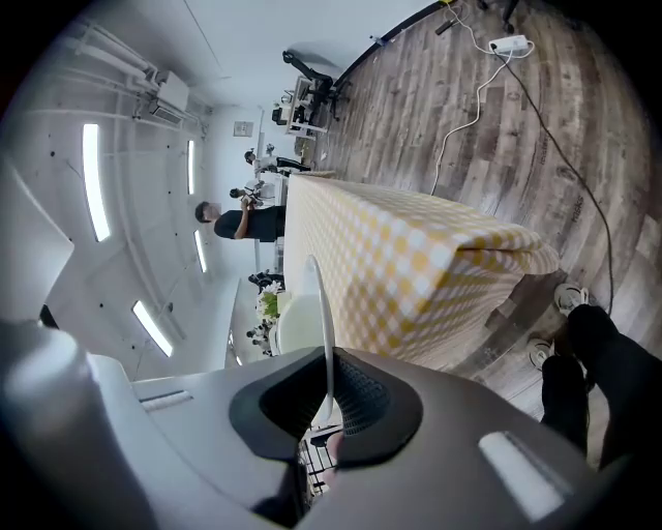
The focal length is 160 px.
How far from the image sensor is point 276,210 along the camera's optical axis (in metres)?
1.727

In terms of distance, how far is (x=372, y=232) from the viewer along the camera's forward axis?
13.9cm

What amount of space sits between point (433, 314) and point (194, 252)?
17.447ft

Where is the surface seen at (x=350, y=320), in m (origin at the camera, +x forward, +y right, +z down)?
(0.186, 0.023, 0.064)

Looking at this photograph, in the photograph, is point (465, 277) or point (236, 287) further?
point (236, 287)

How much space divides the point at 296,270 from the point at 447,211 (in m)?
0.575

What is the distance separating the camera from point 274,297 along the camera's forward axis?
810 mm

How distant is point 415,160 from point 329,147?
2077 millimetres

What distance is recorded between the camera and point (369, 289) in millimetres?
146

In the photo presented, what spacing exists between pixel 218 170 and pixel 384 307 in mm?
5394

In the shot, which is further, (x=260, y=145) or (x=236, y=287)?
(x=236, y=287)

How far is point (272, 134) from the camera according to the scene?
11.232 feet

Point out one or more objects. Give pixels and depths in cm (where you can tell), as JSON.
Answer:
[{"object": "table", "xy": [392, 248], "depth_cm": 11.6}, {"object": "plate", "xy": [323, 300]}]

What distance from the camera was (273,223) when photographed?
5.590 feet

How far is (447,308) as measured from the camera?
10.8 cm

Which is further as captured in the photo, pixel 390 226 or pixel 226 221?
pixel 226 221

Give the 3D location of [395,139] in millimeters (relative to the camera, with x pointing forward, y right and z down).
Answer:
(983, 512, -1029)

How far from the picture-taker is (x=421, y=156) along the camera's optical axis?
80.7 cm
